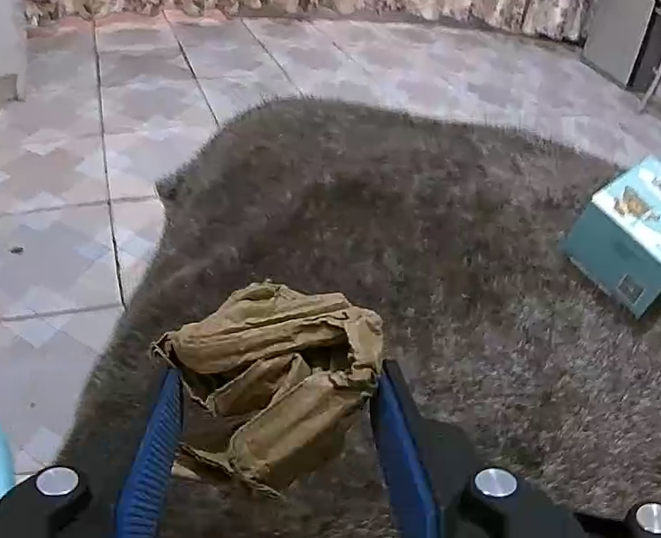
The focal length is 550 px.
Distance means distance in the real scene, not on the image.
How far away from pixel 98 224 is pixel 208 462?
103.5cm

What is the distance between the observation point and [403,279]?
29.7cm

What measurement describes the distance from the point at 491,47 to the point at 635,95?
0.780 meters

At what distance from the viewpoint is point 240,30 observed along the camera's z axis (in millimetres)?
2000

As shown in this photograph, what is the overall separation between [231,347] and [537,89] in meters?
2.271

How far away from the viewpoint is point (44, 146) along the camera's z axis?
1.222 metres

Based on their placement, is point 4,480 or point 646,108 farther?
point 646,108

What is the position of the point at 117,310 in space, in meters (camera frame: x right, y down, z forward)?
(-0.362, 0.074, 0.899)

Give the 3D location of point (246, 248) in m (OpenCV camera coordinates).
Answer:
(-0.044, -0.011, 0.289)

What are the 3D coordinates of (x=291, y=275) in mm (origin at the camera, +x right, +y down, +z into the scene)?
(-20, 3, 282)

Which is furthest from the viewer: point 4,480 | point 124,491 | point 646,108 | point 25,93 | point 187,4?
point 646,108

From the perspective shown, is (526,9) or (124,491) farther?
(526,9)

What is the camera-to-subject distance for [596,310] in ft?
1.007

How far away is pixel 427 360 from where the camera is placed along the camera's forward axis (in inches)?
10.21

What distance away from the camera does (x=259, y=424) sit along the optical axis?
4.20 inches

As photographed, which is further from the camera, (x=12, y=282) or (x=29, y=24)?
(x=29, y=24)

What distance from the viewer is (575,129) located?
1844 millimetres

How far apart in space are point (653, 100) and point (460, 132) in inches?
101.37

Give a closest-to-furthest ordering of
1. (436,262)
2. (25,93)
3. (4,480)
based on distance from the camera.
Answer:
(4,480), (436,262), (25,93)

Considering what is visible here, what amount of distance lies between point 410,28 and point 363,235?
2.327m

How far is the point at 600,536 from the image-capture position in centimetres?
7.0

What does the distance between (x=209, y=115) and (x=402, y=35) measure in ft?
3.907

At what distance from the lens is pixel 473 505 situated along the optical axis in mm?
74
